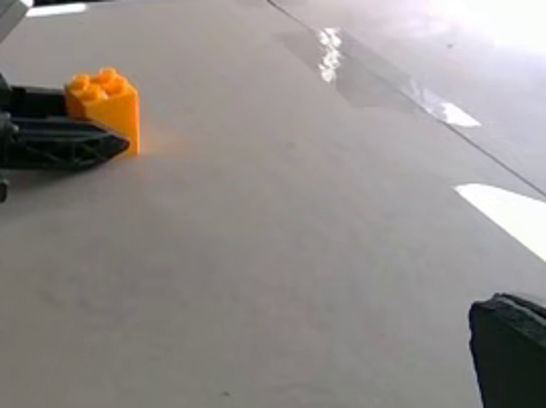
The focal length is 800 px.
how far away is the point at column 466, row 176 from the camera in this shot
(in cm) Leave out the unit.
Answer:
44.0
Pick the farther one: the point at column 67, row 370 or the point at column 334, row 118.
Answer:
point at column 334, row 118
Camera-to-point at column 251, row 285 range, in cm? Leave out the unit.
Answer:
34.2
Guess how far the point at column 338, row 99 is from the lens. (in cm) Leave out the unit.
Answer:
53.0
What depth would a depth sensor at the camera report for the point at column 59, row 348, in cm? Leave out the unit.
Answer:
29.7
What distance separates the point at column 338, row 99 from the point at column 251, row 285, in cm? Leave out the unit.
Answer:
22.0
